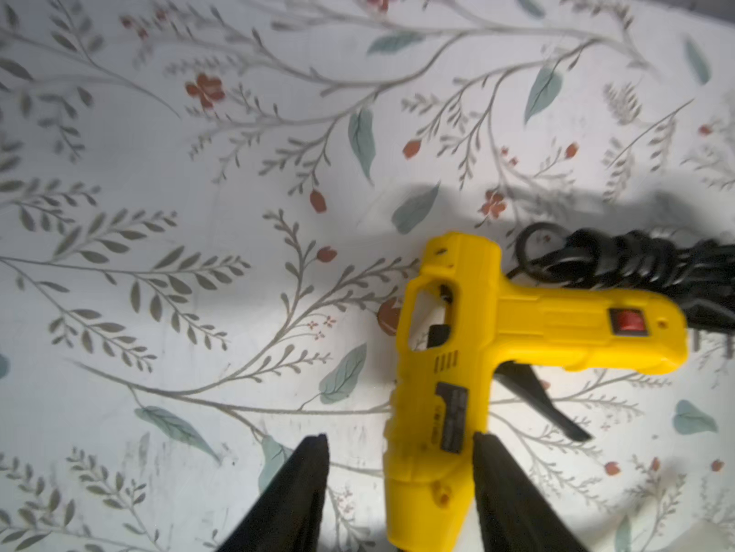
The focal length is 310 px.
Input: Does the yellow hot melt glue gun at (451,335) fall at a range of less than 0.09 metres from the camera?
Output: no
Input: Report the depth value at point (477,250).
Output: Roughly 125 millimetres.
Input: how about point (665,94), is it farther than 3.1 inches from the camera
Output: yes
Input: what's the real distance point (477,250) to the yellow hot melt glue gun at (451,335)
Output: I'd say 35 millimetres.
